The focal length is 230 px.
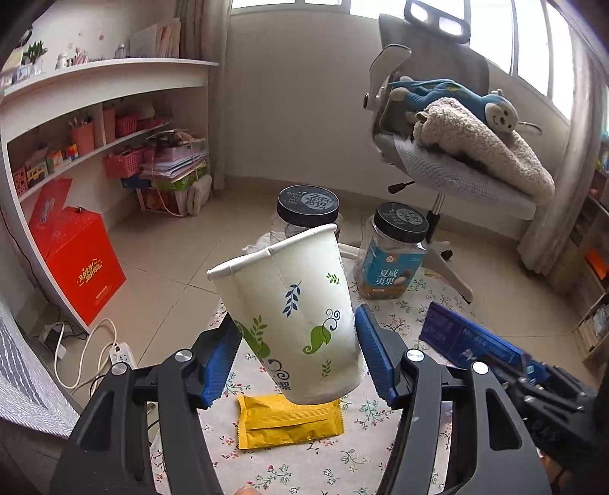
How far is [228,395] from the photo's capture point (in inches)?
10.27

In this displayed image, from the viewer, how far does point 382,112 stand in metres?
0.646

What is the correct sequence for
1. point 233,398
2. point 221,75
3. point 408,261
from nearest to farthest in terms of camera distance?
point 233,398 → point 408,261 → point 221,75

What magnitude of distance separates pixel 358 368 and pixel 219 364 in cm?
6.8

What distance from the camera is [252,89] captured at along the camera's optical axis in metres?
0.965

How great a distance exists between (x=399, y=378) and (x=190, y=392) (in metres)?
0.069

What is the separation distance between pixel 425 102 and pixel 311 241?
0.635 meters

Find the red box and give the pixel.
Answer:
(76, 262)

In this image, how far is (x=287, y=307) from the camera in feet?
0.291

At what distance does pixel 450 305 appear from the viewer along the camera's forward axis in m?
0.416

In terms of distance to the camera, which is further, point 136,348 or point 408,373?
point 136,348

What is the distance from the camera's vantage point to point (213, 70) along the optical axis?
83.2 centimetres

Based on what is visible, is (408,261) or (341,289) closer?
(341,289)

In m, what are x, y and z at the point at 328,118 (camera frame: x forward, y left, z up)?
(1.027, -0.143, 0.660)

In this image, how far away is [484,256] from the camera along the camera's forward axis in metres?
1.066

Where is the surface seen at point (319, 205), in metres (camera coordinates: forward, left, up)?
(0.337, -0.028, 0.068)

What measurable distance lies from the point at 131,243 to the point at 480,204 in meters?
1.280

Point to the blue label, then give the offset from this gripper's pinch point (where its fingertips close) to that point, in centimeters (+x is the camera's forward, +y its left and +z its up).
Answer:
(392,262), offset (22.8, -14.9, 1.8)

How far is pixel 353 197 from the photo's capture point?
1.257 meters
